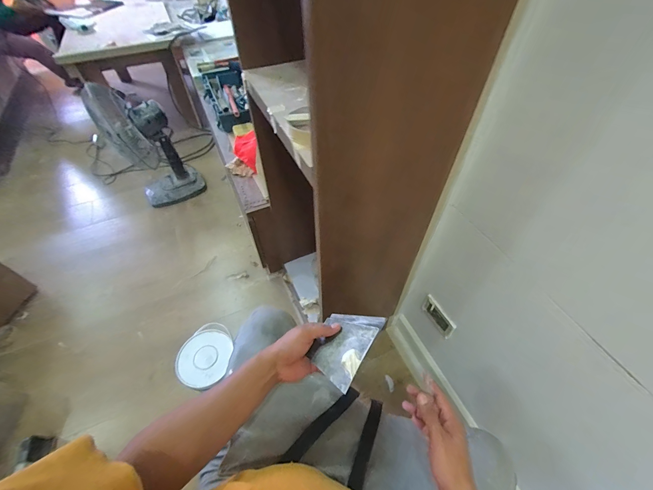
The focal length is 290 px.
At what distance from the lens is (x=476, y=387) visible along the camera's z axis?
83.9 centimetres

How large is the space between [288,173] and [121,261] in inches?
40.48

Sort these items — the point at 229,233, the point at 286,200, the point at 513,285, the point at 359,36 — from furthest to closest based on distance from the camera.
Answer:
the point at 229,233 > the point at 286,200 > the point at 513,285 > the point at 359,36

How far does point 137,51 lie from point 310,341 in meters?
1.940

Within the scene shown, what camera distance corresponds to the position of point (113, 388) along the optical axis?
107.3cm

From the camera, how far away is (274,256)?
1235 mm

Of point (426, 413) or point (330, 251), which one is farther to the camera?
point (330, 251)

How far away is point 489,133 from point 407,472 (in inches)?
25.18

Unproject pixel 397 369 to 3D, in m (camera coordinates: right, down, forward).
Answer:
(0.255, 0.450, 1.051)

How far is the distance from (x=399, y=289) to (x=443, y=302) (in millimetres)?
144

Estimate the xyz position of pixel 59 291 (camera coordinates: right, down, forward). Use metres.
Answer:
(-1.163, 0.205, 1.270)

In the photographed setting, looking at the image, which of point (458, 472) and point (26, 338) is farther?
point (26, 338)

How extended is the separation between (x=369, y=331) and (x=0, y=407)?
1.189 m

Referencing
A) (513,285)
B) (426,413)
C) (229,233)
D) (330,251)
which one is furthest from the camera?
(229,233)

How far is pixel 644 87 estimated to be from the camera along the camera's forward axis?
43.1 centimetres

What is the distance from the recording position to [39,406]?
1.056 metres

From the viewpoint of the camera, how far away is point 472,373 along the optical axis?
2.793 ft

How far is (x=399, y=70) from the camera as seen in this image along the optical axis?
376mm

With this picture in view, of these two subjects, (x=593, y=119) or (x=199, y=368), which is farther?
(x=199, y=368)

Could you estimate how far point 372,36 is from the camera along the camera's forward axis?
1.091 feet

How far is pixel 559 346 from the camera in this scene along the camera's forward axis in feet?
2.340

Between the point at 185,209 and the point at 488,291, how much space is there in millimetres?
1475

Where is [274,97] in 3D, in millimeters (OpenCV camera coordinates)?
(-105, -298, 591)
